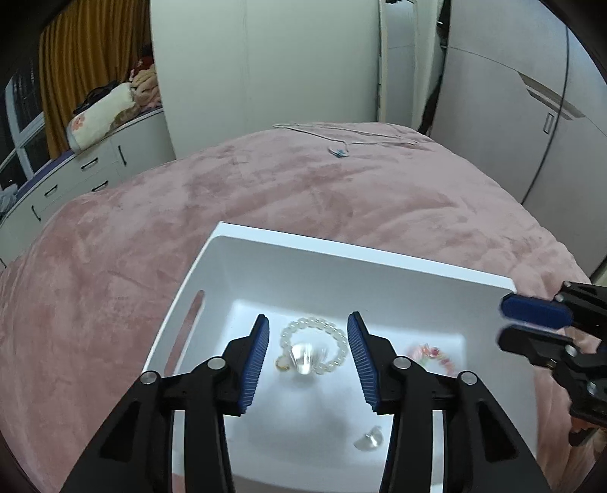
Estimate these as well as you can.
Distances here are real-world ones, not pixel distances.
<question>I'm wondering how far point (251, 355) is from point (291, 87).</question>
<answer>121.0 cm</answer>
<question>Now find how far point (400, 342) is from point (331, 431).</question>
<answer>11.9 cm</answer>
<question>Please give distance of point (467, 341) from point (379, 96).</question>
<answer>147.8 cm</answer>
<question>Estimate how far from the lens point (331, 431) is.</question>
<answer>16.9 cm</answer>
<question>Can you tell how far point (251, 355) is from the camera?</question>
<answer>8.6 cm</answer>
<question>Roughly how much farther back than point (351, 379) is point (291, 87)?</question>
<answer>70.4 cm</answer>
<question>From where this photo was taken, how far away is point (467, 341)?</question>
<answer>21.5 cm</answer>
